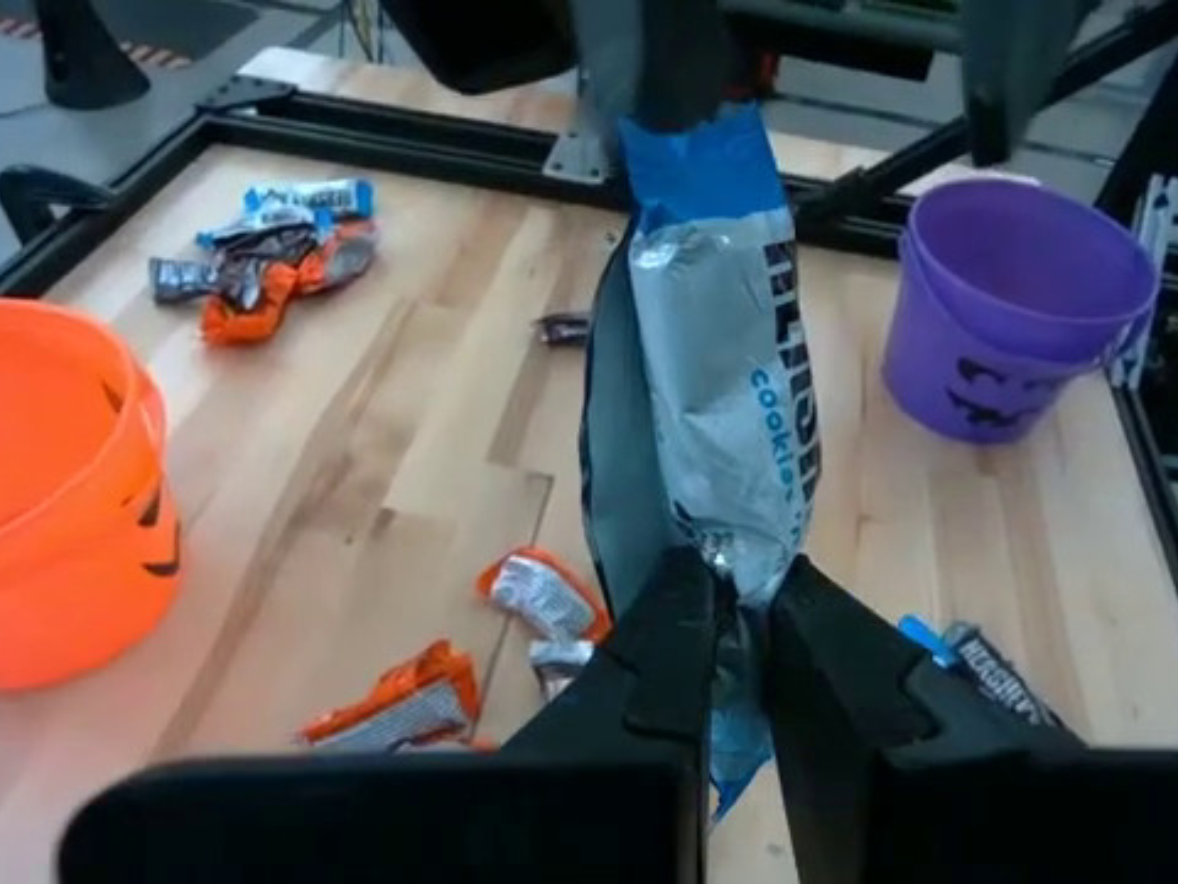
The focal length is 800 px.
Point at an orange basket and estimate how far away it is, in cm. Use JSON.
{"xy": [87, 553], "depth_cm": 30.7}
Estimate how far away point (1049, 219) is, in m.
0.511
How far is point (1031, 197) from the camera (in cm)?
51.0
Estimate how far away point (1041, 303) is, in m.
0.531
